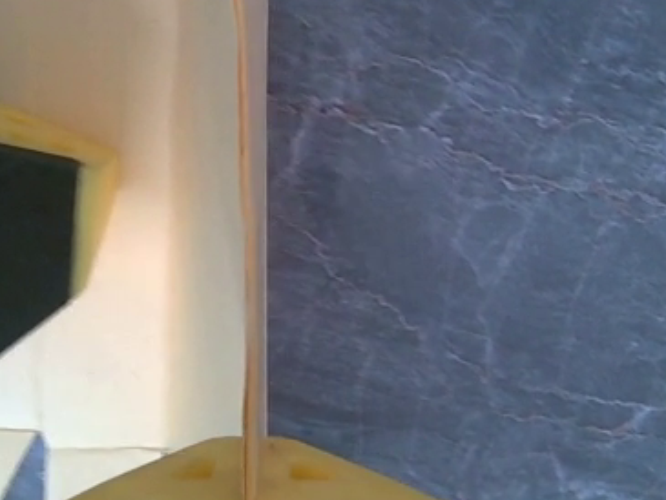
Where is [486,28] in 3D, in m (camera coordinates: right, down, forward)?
(0.041, -0.060, 0.195)

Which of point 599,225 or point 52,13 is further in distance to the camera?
point 599,225

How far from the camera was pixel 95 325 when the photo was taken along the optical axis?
0.202 metres

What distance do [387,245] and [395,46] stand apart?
5.6 cm

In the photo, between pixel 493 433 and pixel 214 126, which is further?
pixel 493 433

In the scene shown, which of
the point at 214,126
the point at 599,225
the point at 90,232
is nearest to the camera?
the point at 90,232

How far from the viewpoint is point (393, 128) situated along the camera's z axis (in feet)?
0.657

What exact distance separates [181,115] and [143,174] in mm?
19

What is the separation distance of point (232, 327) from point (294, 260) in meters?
0.026

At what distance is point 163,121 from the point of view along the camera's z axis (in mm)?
190

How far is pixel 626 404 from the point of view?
0.234m

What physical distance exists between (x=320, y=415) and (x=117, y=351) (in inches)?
2.55

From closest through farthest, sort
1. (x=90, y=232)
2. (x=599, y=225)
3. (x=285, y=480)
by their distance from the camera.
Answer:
(x=285, y=480) < (x=90, y=232) < (x=599, y=225)

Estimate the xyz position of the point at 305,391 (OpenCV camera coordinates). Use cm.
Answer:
(-0.9, 4.3, 22.1)

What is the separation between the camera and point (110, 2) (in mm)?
180

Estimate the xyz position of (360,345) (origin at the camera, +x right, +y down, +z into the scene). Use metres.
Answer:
(0.008, 0.028, 0.218)

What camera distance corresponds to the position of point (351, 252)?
209 millimetres

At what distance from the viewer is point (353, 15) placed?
190mm

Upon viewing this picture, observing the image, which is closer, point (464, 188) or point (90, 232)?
point (90, 232)

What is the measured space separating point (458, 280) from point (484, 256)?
1.0 centimetres

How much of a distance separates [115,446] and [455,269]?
0.375ft

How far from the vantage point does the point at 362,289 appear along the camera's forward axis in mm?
213

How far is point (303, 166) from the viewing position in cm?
20.0
